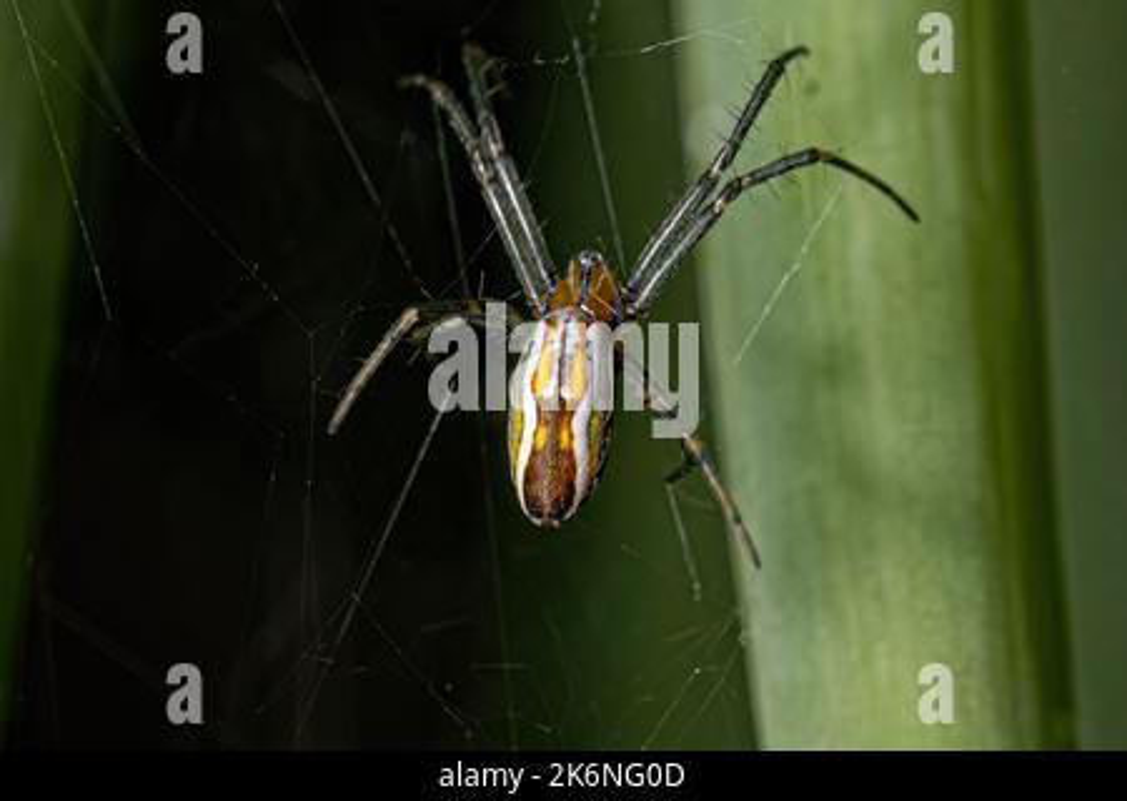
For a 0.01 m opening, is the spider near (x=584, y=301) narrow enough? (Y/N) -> N
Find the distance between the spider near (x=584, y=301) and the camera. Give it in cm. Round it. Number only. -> 8
